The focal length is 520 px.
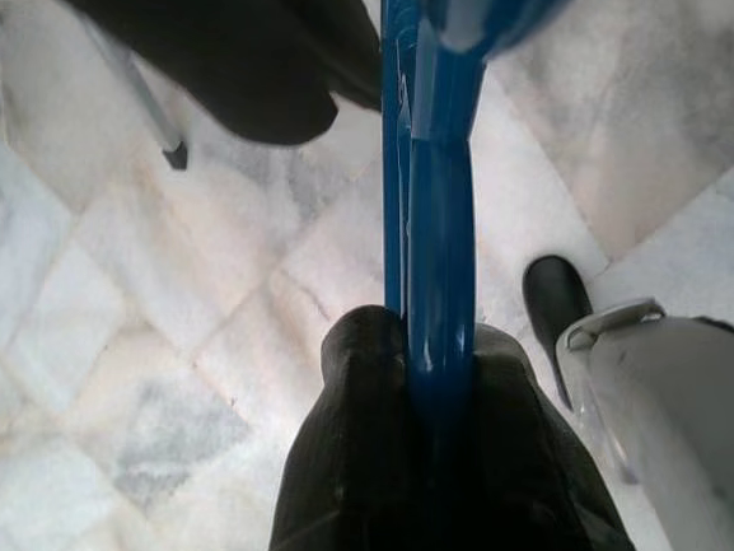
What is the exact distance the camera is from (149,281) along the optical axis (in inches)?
29.67

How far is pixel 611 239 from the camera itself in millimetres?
600

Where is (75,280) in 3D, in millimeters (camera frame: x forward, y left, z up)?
(788, 441, -8)

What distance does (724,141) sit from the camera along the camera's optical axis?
56.7 centimetres

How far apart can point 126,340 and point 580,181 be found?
0.665 m

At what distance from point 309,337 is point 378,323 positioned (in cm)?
62.6

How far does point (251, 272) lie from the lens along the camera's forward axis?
712 mm

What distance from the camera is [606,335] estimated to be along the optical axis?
1.053 ft

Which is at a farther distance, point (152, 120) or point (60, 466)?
point (60, 466)

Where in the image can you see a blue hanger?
[426, 209]

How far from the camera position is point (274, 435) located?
722 millimetres

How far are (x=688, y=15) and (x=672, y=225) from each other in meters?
0.230

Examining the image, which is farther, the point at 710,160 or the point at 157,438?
the point at 157,438

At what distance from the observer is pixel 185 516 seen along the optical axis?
778 millimetres

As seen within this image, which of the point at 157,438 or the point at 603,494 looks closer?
the point at 603,494

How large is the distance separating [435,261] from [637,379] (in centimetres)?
20.4

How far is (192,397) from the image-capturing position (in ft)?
2.468

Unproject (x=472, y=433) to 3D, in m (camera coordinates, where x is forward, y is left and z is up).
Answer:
(0.065, -0.013, -0.020)
